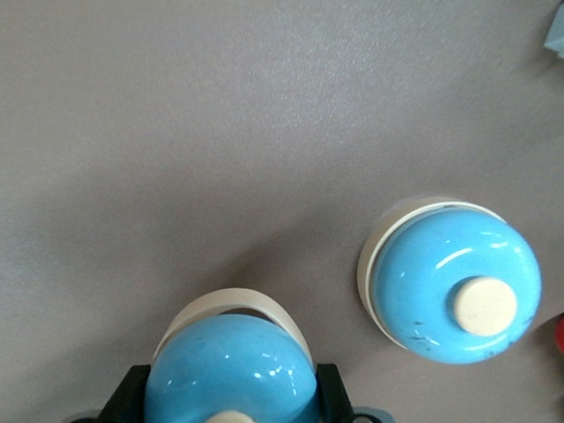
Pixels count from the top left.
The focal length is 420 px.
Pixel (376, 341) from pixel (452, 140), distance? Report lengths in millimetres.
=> About 89 mm.
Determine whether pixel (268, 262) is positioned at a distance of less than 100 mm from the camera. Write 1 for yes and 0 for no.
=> 0
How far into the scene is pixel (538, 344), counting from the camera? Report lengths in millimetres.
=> 185 mm or so.
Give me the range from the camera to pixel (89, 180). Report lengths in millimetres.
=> Its depth is about 163 mm.
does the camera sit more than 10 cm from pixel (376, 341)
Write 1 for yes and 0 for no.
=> 1
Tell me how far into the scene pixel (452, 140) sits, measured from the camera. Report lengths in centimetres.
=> That's 17.0 cm.
